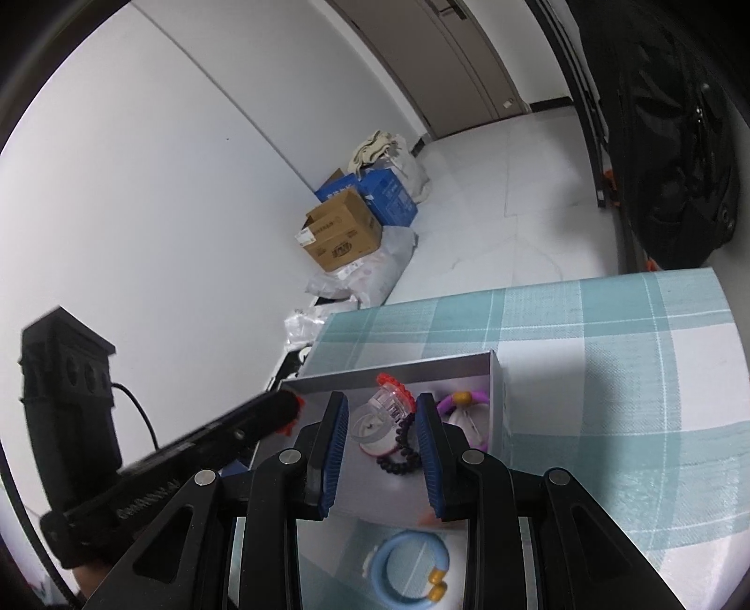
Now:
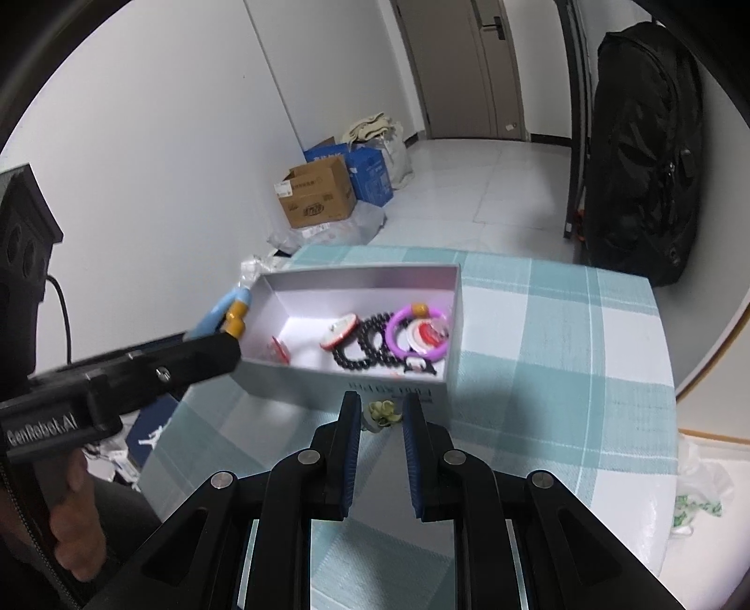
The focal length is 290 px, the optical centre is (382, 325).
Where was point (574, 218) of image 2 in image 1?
[604, 184]
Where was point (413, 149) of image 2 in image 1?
[423, 156]
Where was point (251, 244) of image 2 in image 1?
[289, 300]
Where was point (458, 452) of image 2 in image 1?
on the gripper
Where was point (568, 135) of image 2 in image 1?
[566, 93]
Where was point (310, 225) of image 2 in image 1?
[343, 265]
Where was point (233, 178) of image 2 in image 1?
[252, 240]
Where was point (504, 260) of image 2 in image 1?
[548, 292]
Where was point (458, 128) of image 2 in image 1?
[459, 121]
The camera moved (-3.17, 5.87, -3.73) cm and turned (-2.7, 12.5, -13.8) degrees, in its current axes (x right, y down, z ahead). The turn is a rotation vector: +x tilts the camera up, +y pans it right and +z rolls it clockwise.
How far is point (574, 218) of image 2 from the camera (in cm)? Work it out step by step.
In image 1: (604, 184)
Lens distortion: too large to triangulate
Estimated depth ≈ 81.2 cm
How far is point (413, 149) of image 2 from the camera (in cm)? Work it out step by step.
In image 1: (423, 156)
Lens distortion: too large to triangulate
Estimated depth ≈ 195.9 cm
